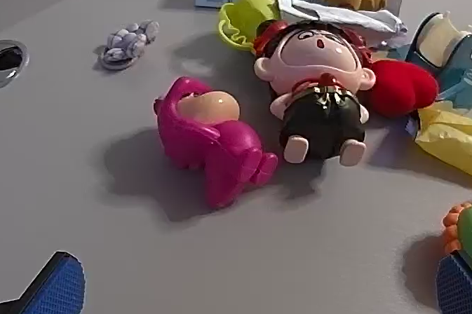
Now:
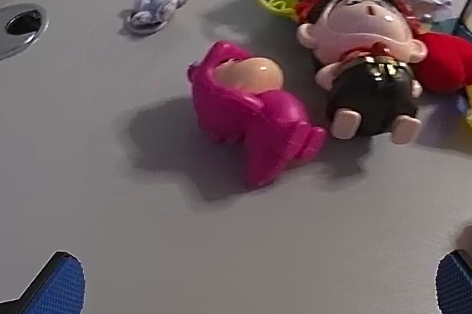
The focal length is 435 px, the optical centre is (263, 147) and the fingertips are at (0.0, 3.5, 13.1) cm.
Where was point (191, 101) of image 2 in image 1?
[157, 131]
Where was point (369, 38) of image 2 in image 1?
[318, 69]
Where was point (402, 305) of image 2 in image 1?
out of view
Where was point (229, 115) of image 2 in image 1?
[190, 144]
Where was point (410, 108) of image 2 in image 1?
[357, 133]
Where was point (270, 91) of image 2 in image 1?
[227, 122]
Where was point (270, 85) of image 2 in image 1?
[227, 117]
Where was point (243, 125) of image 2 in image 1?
[203, 153]
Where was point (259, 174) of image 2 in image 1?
[218, 197]
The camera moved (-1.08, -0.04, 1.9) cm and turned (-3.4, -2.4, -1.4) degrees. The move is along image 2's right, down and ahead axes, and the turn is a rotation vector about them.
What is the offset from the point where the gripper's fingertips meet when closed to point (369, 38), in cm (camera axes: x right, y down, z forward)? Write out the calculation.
In image 1: (318, 69)
Lens distortion: too large to triangulate
Depth by eye ≈ 19.8 cm
Right of the camera ≈ 5.0 cm
Down from the camera ≈ -5.2 cm
Offset = (right, down, depth) - fingertips = (5.0, -5.2, 19.8) - (0.0, 3.5, 13.1) = (5.0, -8.7, 6.7) cm
If I closed now, would that point be between the fingertips? no
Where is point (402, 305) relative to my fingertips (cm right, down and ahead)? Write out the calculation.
In image 1: out of view, so can't triangulate
Depth by eye ≈ 15.6 cm
Right of the camera ≈ 5.4 cm
Down from the camera ≈ 6.2 cm
Offset = (right, down, depth) - fingertips = (5.4, 6.2, 15.6) - (0.0, 3.5, 13.1) = (5.4, 2.7, 2.5) cm
If I closed now, would that point be between the fingertips? no
